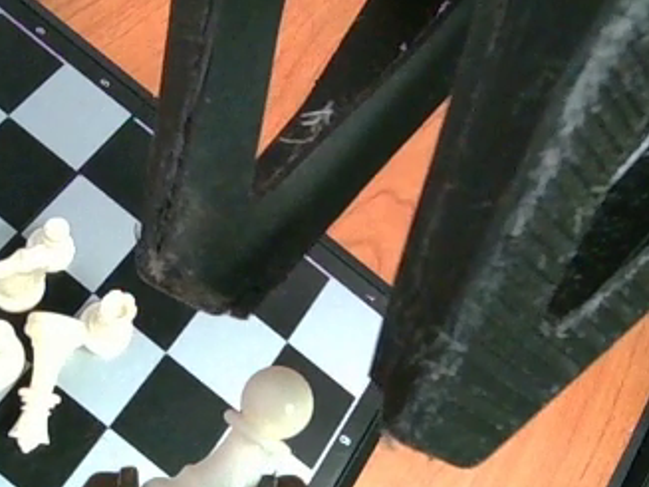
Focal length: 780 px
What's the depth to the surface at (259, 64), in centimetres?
8.7 cm
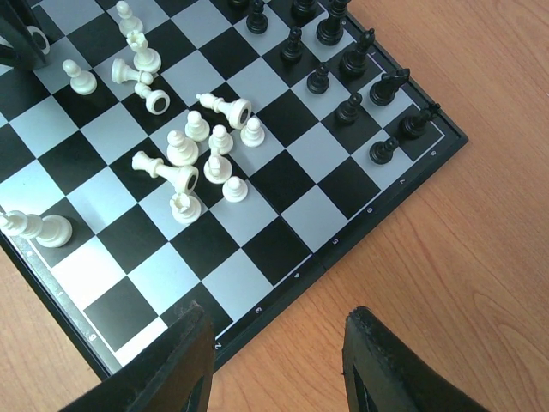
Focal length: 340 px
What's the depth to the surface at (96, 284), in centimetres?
20.0 cm
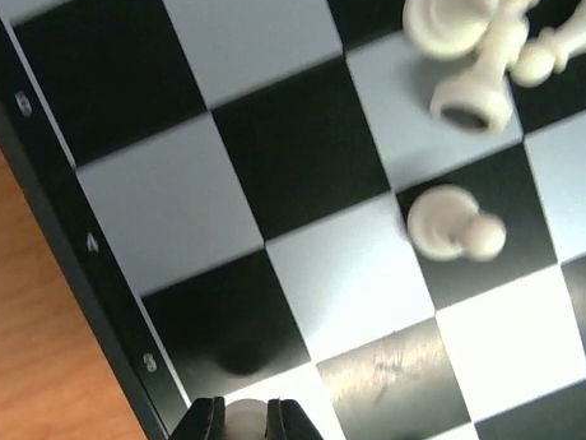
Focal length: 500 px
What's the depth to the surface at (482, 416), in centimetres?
12.8 cm
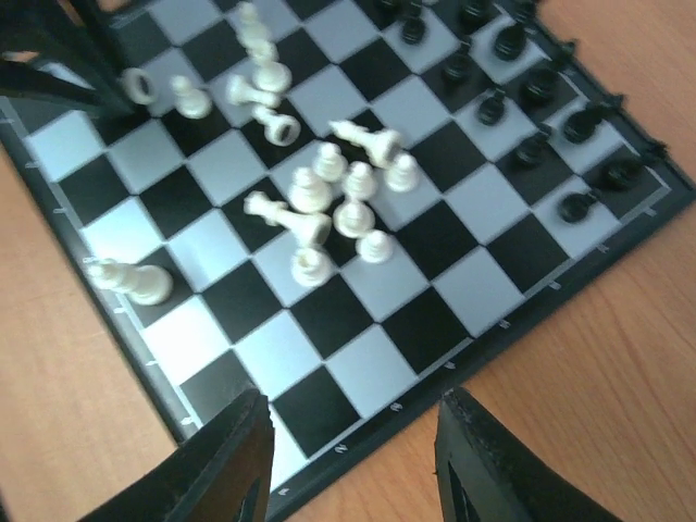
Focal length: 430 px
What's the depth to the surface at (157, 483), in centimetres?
5.5 cm
